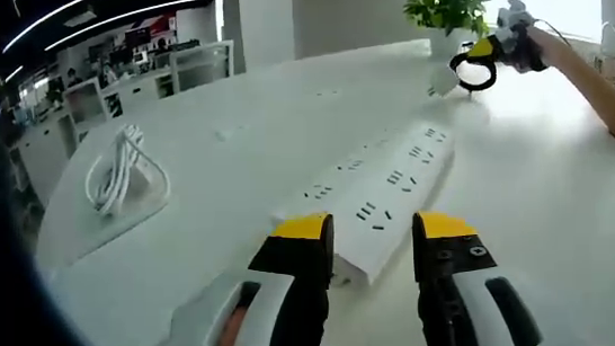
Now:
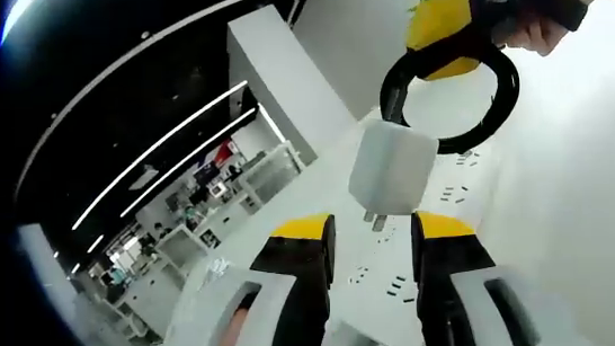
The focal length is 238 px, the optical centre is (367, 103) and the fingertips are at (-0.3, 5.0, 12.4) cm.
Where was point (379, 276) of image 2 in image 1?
[345, 199]
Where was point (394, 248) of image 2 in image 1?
[363, 179]
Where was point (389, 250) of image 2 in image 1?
[356, 179]
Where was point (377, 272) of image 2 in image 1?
[343, 194]
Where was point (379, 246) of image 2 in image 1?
[341, 171]
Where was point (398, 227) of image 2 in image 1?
[365, 160]
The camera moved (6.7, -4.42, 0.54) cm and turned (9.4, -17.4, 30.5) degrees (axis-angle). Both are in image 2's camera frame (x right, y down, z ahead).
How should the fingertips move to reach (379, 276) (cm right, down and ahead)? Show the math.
In image 1: (345, 199)
Lens distortion: large, but it mostly cancels out here
Corrected for the turn = (345, 199) rotated by (-9.4, 17.4, -30.5) degrees = (487, 230)
Disparity in x = 487 - 379 = 108 px
Pixels from centre = 487 - 367 = 120 px
Depth = (focal length * move right - pixels from centre * move ahead) / disparity = (238 * 6.7 - 120 * 0.54) / 108 = (1594.6 - 64.8) / 108 = 1529.8 / 108 = 14.2 cm
Right of the camera ~ 0.9 cm
Down from the camera ~ 12.8 cm
Offset = (right, down, depth) - fingertips = (0.9, 12.8, 14.2) - (-0.3, 5.0, 12.4) = (1.2, 7.8, 1.8) cm
Between the fingers? no
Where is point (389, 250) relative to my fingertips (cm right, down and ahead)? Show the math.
In image 1: (356, 179)
Lens distortion: large, but it mostly cancels out here
Corrected for the turn = (356, 179) rotated by (-9.4, 17.4, -30.5) degrees = (486, 203)
Disparity in x = 486 - 389 = 97 px
Pixels from centre = 486 - 367 = 119 px
Depth = (focal length * move right - pixels from centre * move ahead) / disparity = (238 * 6.7 - 119 * 0.54) / 97 = (1594.6 - 64.26) / 97 = 1530.34 / 97 = 15.8 cm
Right of the camera ~ 1.7 cm
Down from the camera ~ 11.4 cm
Offset = (right, down, depth) - fingertips = (1.7, 11.4, 15.8) - (-0.3, 5.0, 12.4) = (2.0, 6.4, 3.4) cm
Between the fingers? no
